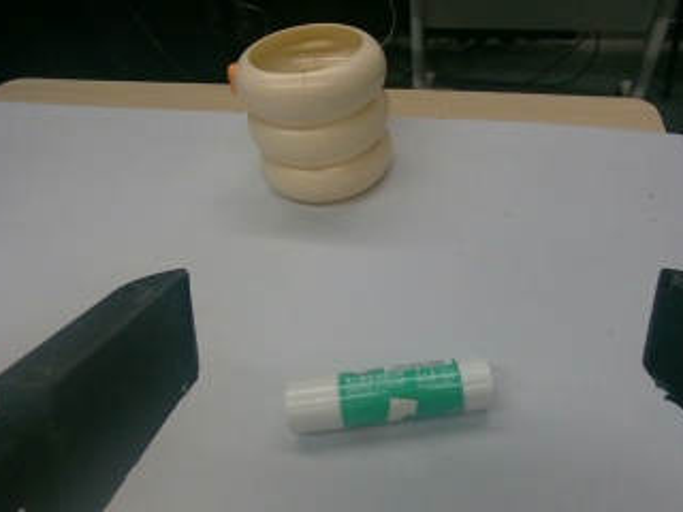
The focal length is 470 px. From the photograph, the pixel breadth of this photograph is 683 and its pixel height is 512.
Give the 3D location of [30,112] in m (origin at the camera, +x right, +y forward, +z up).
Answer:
(-0.337, 0.528, 0.157)

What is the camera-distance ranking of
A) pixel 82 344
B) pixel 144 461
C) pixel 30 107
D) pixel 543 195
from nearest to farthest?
pixel 82 344, pixel 144 461, pixel 543 195, pixel 30 107

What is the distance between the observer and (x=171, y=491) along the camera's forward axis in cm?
22.0

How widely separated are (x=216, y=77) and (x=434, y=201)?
1.523 meters

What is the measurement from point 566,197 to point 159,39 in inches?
59.32

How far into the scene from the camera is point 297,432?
0.714 feet

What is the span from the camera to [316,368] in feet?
0.832

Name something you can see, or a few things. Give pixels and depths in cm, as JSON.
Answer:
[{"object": "green-and-white glue stick", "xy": [387, 391], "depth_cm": 21.0}]

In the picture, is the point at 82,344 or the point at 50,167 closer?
the point at 82,344

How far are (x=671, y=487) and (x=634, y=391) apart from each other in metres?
0.044

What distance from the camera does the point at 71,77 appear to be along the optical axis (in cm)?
145.8

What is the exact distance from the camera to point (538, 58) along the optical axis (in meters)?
1.801

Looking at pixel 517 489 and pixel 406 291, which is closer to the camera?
pixel 517 489

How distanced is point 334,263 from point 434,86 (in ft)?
5.344

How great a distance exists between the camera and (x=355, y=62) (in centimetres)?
28.8

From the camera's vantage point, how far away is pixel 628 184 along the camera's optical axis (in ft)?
1.045

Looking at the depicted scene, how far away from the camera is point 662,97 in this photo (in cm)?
149.8

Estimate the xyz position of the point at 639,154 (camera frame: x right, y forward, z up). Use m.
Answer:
(0.230, 0.340, 0.078)
